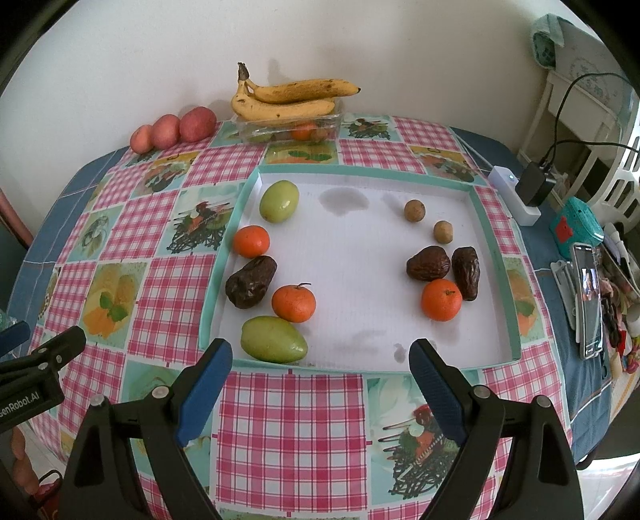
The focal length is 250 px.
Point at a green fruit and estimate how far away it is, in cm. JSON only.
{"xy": [270, 338], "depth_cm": 18.2}
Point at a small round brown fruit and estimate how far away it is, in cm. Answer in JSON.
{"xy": [414, 208], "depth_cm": 25.9}
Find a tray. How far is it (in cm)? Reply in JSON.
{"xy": [365, 324], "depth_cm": 22.0}
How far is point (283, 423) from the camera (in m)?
0.176
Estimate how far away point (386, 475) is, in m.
0.147
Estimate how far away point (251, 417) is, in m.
0.179
